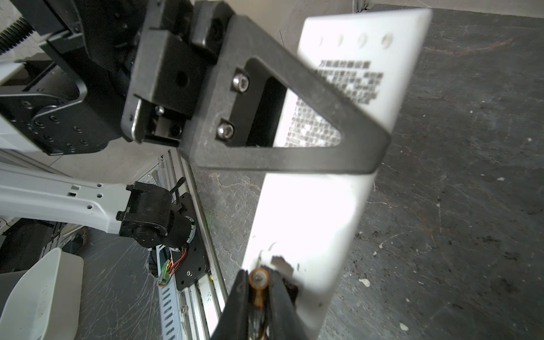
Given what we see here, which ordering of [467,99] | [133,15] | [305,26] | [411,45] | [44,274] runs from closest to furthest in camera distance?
[411,45], [305,26], [133,15], [467,99], [44,274]

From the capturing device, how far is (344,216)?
79 mm

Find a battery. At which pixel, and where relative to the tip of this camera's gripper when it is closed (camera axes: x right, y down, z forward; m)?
(258, 278), offset (0.000, -0.006, -0.010)

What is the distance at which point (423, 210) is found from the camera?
10.46 inches

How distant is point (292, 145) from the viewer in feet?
0.29

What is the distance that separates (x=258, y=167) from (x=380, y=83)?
5.6 centimetres

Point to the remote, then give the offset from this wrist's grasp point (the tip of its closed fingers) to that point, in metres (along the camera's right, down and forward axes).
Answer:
[309, 220], offset (0.023, -0.029, -0.009)

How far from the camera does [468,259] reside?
8.84 inches

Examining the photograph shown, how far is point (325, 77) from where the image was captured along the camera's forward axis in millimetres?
82

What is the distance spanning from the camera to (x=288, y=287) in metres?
0.09

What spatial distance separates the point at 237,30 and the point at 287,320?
10.4 centimetres

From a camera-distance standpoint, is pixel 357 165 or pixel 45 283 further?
pixel 45 283

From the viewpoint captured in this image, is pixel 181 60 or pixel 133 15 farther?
pixel 133 15

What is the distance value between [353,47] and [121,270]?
0.58 metres

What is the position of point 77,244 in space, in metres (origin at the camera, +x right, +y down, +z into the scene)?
(-0.534, 0.202, 0.555)

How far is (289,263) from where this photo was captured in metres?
0.09

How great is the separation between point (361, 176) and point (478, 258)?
0.904 feet

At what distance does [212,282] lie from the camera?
1.142 ft

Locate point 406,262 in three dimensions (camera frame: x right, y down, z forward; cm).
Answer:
(18.9, 11.1, 24.6)
